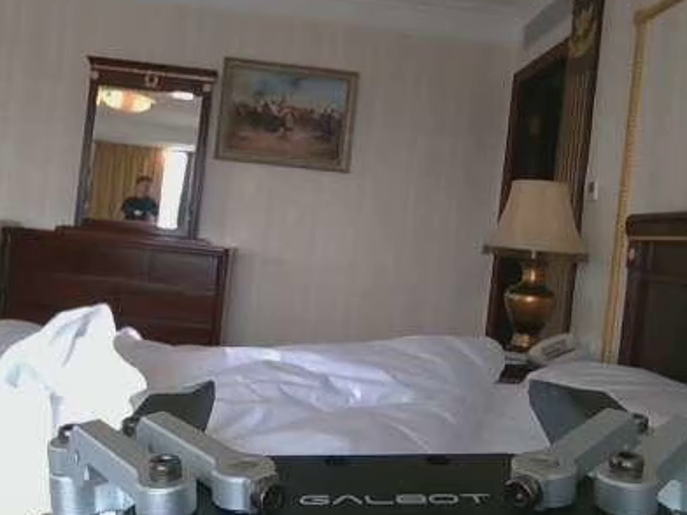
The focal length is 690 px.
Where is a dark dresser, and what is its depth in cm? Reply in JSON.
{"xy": [163, 288], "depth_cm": 354.8}
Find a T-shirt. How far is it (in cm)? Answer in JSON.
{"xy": [135, 209], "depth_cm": 396.0}
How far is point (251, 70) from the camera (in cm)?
402.5
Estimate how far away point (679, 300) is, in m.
2.112
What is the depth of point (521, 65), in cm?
407.2
